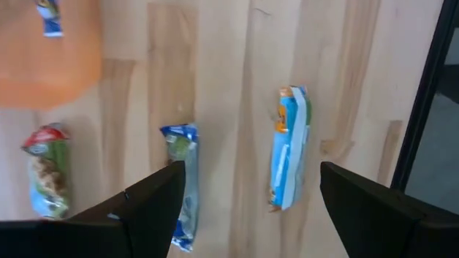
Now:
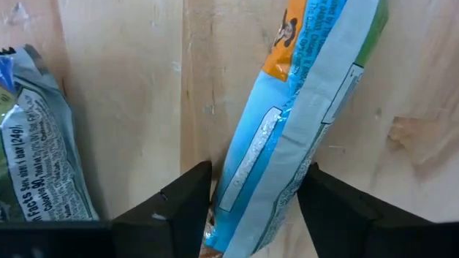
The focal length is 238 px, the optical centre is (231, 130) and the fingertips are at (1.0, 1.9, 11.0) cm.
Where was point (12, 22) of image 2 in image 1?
[176, 110]
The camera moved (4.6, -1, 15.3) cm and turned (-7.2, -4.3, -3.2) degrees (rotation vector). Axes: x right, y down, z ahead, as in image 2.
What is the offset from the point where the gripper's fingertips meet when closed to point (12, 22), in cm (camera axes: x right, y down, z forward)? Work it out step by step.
In image 1: (176, 110)
Lens distortion: small
With the camera's turn undone = (176, 110) rotated by (7.2, 4.3, 3.2) degrees = (196, 77)
Shift in x = 196 - 12 = 184 px
Pixels from centre = 196 - 231 = -35 px
Depth = (focal length × move right - pixels from centre × move ahead) / shift = (238 × 4.6 - (-35) × 15.3) / 184 = (1094.8 - (-535.5)) / 184 = 1630.3 / 184 = 8.9 cm
Right of the camera ≈ -8.3 cm
Down from the camera ≈ -4.1 cm
From the fingertips = (right, down, depth) - fingertips = (-8.3, -4.1, 8.9) - (1.0, 1.9, 11.0) = (-9.3, -6.0, -2.1) cm
Between the fingers? no
